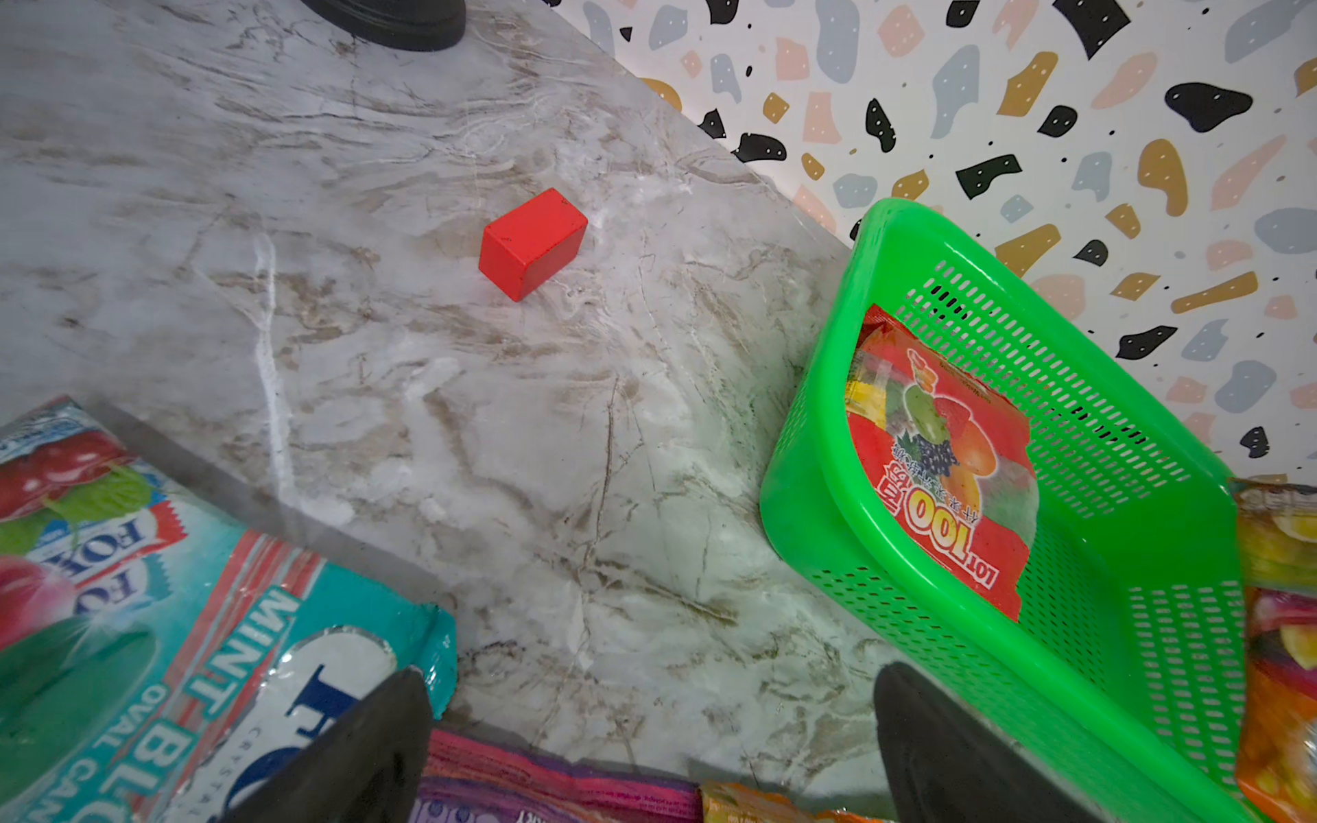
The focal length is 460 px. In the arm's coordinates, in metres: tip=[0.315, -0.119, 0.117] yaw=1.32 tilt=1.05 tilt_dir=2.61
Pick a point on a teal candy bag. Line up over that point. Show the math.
Teal candy bag: pixel (189, 641)
Spot straight below the gripper: (531, 700)
Error right in the image ≈ -0.102 m
Error up in the image ≈ 0.013 m
Image right, in the arm's axes = (cos(yaw), sin(yaw)) = (cos(1.32), sin(1.32)) = (0.248, 0.969)
Image up, in the arm's axes = (-sin(yaw), cos(yaw)) = (-0.969, 0.248)
Move = error right · image right + error up · image up = -0.102 · (0.248, 0.969) + 0.013 · (-0.969, 0.248) = (-0.038, -0.096) m
New position = tip + move = (0.315, -0.119) + (-0.038, -0.096) = (0.277, -0.215) m
Length of the move = √((-0.038)² + (-0.096)²) = 0.103 m
Lined up before the move (within 0.02 m)? 0.103 ≥ 0.02, so no
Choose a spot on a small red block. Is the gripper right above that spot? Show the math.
Small red block: pixel (532, 238)
Spot straight below the gripper: (531, 700)
Error right in the image ≈ -0.030 m
Error up in the image ≈ 0.197 m
Image right, in the arm's axes = (cos(yaw), sin(yaw)) = (cos(1.32), sin(1.32)) = (0.248, 0.969)
Image up, in the arm's axes = (-sin(yaw), cos(yaw)) = (-0.969, 0.248)
Move = error right · image right + error up · image up = -0.030 · (0.248, 0.969) + 0.197 · (-0.969, 0.248) = (-0.198, 0.020) m
New position = tip + move = (0.315, -0.119) + (-0.198, 0.020) = (0.117, -0.099) m
Length of the move = √((-0.198)² + 0.020²) = 0.199 m
Lined up (within 0.02 m)? 0.199 ≥ 0.02, so no
